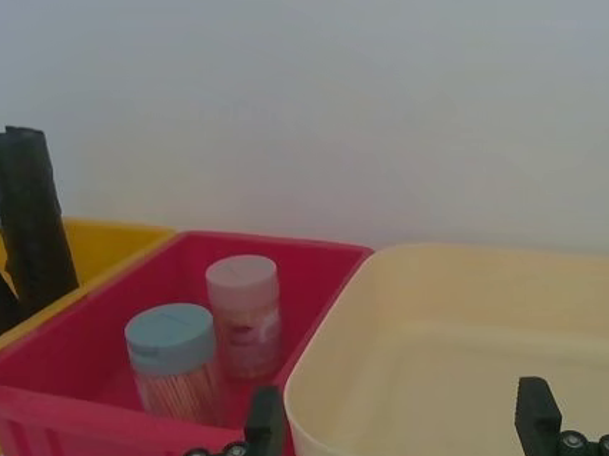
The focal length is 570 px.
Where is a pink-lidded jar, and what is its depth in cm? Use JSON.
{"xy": [245, 289], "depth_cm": 33.5}
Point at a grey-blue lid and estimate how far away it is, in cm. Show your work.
Position in the image: (170, 342)
Opposite edges: (127, 345), (214, 334)
Size in pixels = √((214 - 127)² + (345 - 334)²) = 88 px
Actual size ≈ 4.4 cm
Depth = focal length · actual size / size in pixels = 570 · 4.4 / 88 = 28.5 cm
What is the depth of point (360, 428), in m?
0.334
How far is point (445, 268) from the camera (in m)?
0.397
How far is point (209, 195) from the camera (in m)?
0.513
